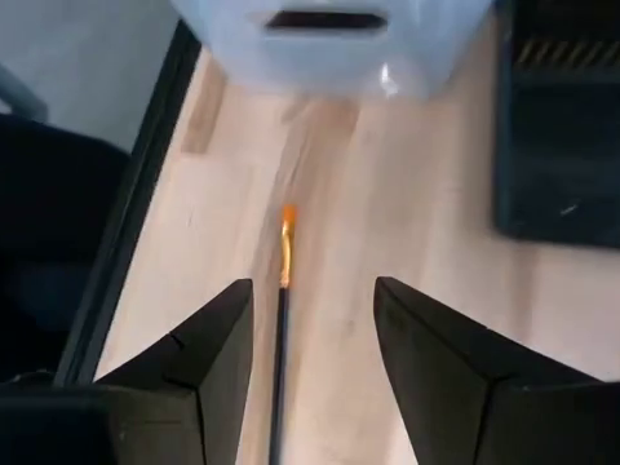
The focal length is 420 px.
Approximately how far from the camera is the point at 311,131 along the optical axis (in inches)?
8.50

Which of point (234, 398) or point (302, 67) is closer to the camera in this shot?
point (234, 398)

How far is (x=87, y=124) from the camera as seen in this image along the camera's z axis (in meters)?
1.071

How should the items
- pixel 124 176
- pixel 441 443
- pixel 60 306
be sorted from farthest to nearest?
pixel 60 306 > pixel 124 176 > pixel 441 443

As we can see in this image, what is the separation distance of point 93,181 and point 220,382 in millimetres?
536

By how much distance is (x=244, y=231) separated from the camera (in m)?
0.207

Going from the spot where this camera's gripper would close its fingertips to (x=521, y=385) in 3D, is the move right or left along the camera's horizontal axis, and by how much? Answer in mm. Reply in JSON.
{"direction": "right", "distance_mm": 25}

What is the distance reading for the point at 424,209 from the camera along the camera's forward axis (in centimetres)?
19.9

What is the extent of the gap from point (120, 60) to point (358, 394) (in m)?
1.214

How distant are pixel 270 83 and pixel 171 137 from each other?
0.062 metres

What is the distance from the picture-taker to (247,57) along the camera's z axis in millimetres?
198

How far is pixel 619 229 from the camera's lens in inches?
7.27

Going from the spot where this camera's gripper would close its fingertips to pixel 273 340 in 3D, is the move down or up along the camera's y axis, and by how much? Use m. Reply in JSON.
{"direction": "down", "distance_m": 0.032}

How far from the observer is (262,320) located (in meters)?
0.195

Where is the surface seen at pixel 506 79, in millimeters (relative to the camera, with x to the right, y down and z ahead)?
(93, -73, 203)

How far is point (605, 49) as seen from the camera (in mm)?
195

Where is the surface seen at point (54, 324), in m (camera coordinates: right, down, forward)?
(-0.303, 0.110, 0.476)

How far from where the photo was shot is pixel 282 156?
214 mm

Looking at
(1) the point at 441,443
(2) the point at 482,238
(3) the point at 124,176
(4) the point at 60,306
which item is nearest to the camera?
(1) the point at 441,443

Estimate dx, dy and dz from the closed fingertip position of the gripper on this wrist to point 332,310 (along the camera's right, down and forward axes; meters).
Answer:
(0.007, 0.018, 0.082)

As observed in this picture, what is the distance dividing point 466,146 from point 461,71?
0.135ft

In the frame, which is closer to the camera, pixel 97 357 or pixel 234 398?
pixel 234 398

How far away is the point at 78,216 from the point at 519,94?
19.55 inches

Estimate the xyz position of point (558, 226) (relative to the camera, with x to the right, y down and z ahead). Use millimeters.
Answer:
(107, -3, 188)

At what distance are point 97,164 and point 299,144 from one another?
42.9 centimetres

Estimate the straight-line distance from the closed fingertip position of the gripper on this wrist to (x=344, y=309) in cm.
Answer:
8.5

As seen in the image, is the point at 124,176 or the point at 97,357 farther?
the point at 124,176
